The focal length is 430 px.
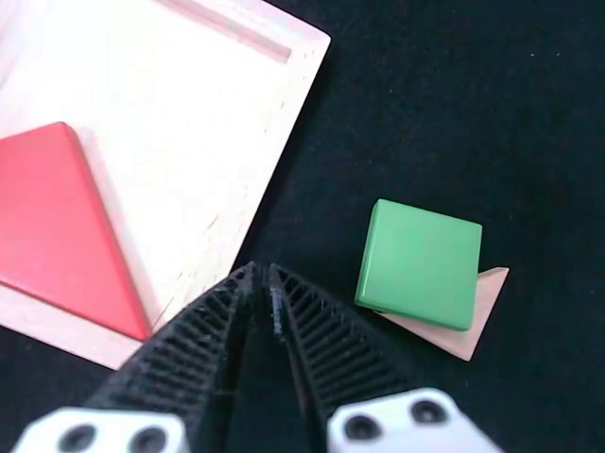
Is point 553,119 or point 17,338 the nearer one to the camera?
point 17,338

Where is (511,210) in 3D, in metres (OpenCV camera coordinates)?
(0.077, -0.003, 0.155)

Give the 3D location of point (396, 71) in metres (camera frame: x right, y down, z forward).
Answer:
(0.035, -0.052, 0.152)

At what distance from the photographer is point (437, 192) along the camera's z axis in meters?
0.151

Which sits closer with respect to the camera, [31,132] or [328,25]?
[31,132]

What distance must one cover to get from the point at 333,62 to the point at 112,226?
0.297 ft

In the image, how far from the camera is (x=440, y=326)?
0.429 ft

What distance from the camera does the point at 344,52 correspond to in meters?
0.149

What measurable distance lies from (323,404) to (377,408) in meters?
0.010

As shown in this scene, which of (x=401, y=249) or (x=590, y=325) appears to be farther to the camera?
(x=590, y=325)

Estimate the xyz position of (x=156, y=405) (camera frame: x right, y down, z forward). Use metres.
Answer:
(-0.026, 0.034, 0.080)

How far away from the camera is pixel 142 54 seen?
5.41 inches

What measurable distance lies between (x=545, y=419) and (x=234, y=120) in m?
0.150

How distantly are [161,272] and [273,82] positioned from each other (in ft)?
0.235

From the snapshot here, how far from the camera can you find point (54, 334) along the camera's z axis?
0.126 meters

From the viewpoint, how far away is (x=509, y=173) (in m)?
0.156

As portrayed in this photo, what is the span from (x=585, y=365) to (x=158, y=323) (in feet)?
0.494

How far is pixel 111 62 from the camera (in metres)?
0.136

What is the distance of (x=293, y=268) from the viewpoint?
0.462 feet

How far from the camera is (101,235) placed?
129 mm

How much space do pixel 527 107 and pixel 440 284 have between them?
79 mm
